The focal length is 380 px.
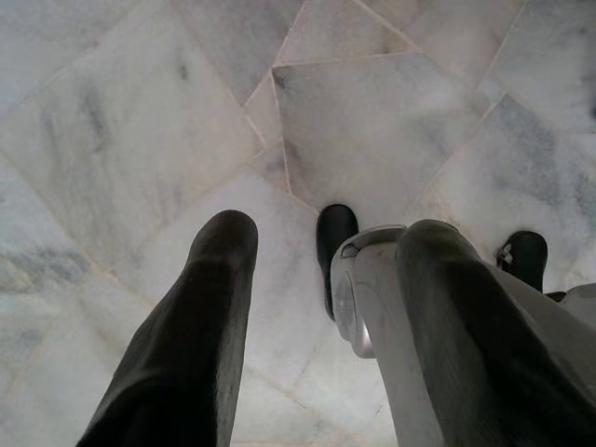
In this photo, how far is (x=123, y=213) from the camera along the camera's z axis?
0.645 metres

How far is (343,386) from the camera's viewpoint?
64.7cm

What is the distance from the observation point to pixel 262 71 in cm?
62.0

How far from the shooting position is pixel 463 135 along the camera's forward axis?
2.034 feet

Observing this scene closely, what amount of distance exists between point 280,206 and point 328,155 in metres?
0.116

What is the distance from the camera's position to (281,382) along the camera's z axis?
2.137 feet

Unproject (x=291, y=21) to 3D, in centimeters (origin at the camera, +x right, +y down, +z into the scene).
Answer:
(-1.6, -32.7, 61.3)

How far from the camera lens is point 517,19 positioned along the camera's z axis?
606mm

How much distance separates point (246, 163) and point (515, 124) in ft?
1.466

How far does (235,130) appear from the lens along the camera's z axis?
628 millimetres

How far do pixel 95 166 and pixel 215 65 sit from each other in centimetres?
26.6

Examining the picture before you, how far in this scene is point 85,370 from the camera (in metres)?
0.667

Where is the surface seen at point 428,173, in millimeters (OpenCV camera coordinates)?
(210, -81, 625)

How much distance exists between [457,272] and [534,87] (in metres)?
0.681

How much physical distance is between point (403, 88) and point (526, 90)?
0.655ft

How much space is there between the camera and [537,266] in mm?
612

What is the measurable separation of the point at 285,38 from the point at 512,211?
0.471 meters

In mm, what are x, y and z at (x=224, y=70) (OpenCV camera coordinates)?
(-126, -251, 621)
